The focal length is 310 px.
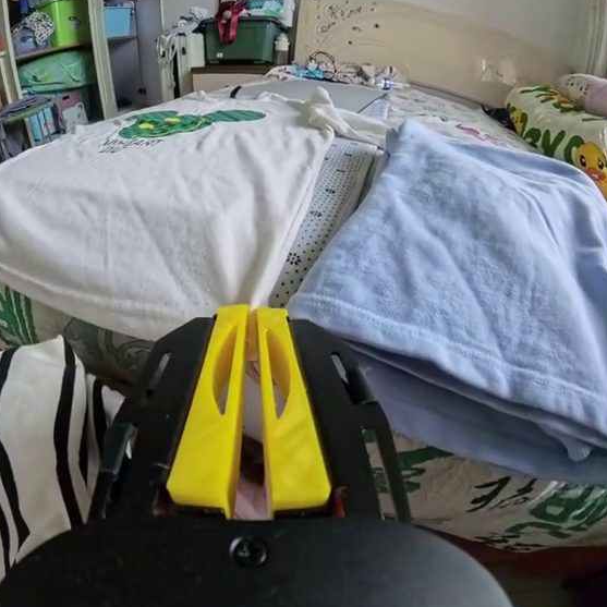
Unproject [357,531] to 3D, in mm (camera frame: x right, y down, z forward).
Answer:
(11, 41, 47)

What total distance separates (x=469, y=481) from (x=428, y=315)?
0.184 meters

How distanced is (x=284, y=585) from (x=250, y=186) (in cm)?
35.3

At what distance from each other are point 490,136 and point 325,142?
3.228 feet

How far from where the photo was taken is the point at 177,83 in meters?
2.146

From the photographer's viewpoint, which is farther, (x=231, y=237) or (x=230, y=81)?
(x=230, y=81)

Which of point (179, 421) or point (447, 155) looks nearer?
point (179, 421)

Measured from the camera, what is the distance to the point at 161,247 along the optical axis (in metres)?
0.268

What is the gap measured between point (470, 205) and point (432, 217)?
0.054m

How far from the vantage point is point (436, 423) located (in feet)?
0.694

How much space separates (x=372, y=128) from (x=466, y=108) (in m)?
1.901

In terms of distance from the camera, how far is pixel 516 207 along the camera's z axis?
0.929ft

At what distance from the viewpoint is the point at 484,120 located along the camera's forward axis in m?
1.566

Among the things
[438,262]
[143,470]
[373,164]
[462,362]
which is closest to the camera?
[143,470]

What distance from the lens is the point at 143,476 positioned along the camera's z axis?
0.179 ft

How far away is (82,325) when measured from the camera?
0.980 ft

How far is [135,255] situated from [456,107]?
2.286 m

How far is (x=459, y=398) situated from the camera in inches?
8.28

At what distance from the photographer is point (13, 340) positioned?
0.345 metres

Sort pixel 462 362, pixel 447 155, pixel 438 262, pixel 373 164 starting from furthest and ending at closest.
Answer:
pixel 373 164 > pixel 447 155 > pixel 438 262 > pixel 462 362

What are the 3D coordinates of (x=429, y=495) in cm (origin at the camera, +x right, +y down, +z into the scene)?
(13.7, 19.3, 27.2)

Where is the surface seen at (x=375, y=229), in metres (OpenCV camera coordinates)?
(0.065, -0.065, 0.269)

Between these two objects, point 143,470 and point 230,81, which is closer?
point 143,470
